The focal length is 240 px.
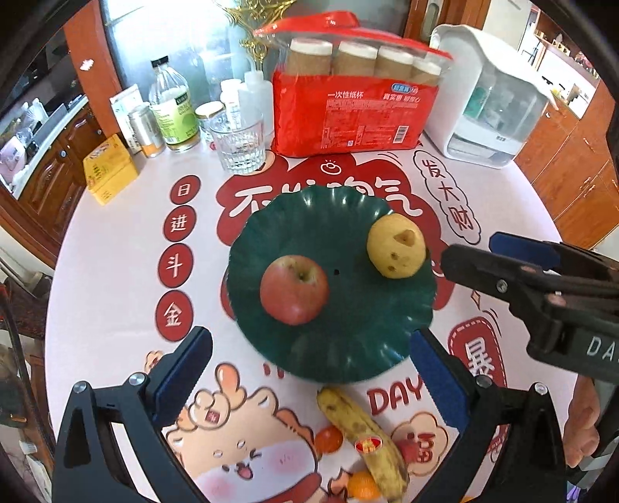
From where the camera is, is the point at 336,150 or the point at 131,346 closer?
the point at 131,346

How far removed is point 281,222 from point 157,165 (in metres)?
0.299

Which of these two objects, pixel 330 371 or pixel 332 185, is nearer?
pixel 330 371

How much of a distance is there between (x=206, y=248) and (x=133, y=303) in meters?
0.128

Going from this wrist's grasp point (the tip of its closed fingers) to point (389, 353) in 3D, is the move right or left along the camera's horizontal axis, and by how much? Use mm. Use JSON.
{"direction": "right", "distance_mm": 85}

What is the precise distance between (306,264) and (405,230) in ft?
0.374

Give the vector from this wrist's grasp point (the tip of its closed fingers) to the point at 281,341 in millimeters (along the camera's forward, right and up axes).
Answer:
(101, -26, -45)

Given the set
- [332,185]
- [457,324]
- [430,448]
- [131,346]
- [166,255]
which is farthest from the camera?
[332,185]

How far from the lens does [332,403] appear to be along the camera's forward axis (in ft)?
0.635

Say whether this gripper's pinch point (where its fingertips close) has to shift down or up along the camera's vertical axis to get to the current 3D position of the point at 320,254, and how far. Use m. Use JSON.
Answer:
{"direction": "up", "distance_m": 0.044}

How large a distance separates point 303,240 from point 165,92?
1.154 feet

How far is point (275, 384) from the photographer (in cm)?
22.4

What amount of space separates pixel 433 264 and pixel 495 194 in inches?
11.14

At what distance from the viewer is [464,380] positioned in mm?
65

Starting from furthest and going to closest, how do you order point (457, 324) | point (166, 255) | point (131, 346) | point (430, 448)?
point (166, 255) → point (457, 324) → point (131, 346) → point (430, 448)

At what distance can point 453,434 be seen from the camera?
0.194m

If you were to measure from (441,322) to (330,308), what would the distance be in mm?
145

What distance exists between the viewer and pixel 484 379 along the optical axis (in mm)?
62

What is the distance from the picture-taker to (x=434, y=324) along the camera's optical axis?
0.846 ft

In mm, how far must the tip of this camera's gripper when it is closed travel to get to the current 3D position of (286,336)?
116

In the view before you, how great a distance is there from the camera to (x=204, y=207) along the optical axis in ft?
1.039

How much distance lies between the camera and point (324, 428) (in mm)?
195

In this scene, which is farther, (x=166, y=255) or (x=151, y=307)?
(x=166, y=255)

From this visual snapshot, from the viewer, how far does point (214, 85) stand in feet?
1.125

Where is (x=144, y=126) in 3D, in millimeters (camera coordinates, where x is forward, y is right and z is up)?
(311, -306, 254)

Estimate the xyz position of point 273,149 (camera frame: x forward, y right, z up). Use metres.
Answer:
(0.370, -0.059, 0.192)

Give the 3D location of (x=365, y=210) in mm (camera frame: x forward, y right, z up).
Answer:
(299, 75, 68)
